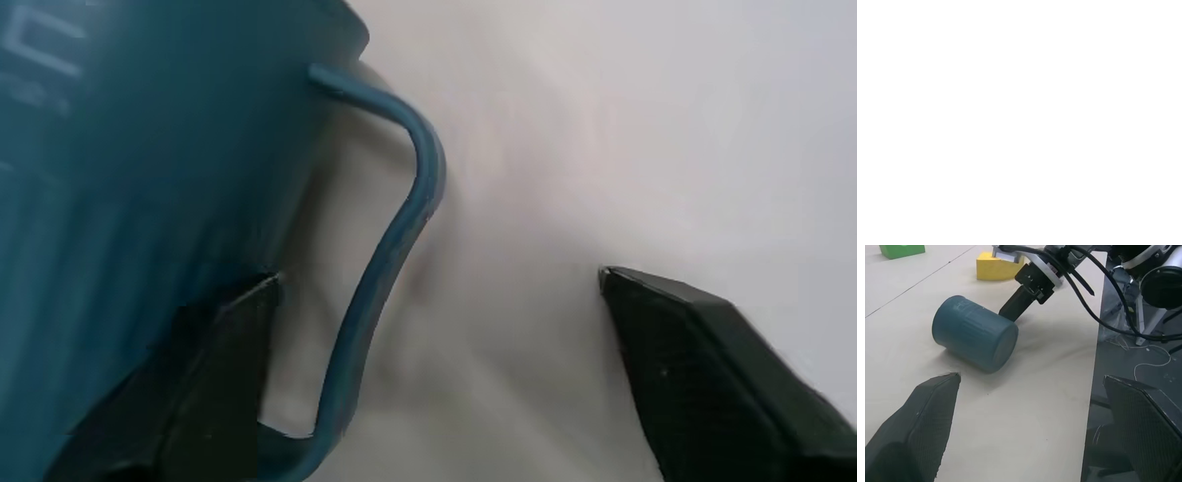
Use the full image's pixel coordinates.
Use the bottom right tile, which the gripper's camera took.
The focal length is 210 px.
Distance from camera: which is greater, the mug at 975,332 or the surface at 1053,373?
The surface at 1053,373
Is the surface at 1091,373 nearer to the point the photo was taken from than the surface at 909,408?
No
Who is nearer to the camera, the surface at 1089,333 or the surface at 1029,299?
The surface at 1029,299
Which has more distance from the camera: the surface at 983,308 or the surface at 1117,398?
The surface at 983,308
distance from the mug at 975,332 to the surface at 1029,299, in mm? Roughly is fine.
Around 105 mm
